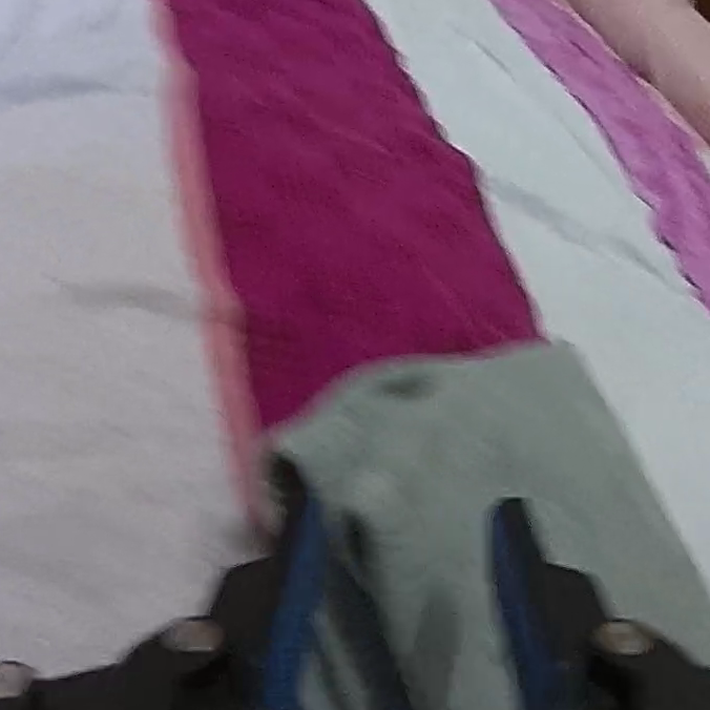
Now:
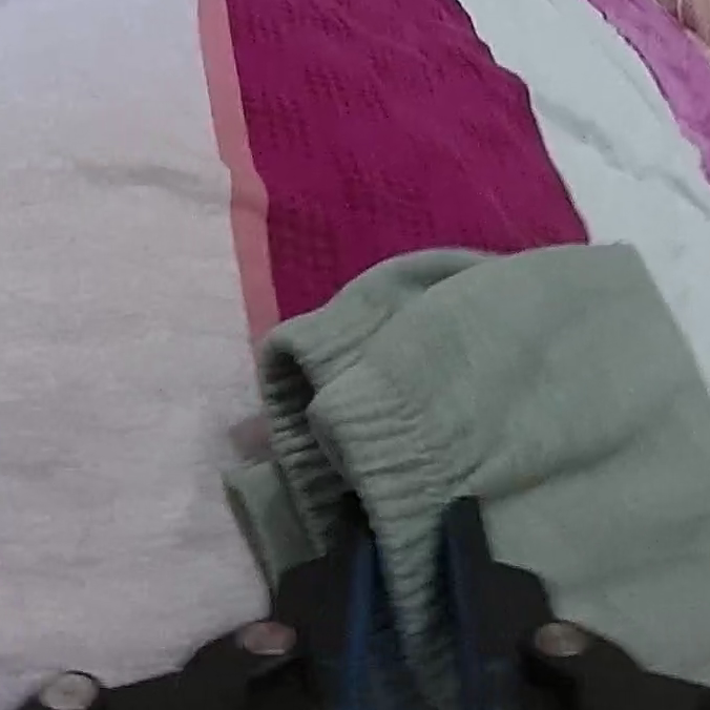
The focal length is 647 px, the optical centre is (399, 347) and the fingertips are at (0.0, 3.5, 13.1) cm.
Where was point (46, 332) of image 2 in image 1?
[52, 449]
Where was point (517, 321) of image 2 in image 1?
[482, 418]
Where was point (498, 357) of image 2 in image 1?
[470, 451]
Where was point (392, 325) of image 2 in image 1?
[375, 430]
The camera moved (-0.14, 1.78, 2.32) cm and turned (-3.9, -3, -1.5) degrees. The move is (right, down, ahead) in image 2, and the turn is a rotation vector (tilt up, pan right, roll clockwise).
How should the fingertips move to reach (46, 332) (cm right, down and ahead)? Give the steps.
Match in image 1: (52, 449)
Lens distortion: too large to triangulate
Estimated depth ≈ 13.7 cm
Right of the camera ≈ -8.4 cm
Down from the camera ≈ -0.3 cm
From the fingertips = (right, down, depth) - fingertips = (-8.4, -0.3, 13.7) - (0.0, 3.5, 13.1) = (-8.4, -3.8, 0.6) cm
Would closing now pinch that exact spot? no
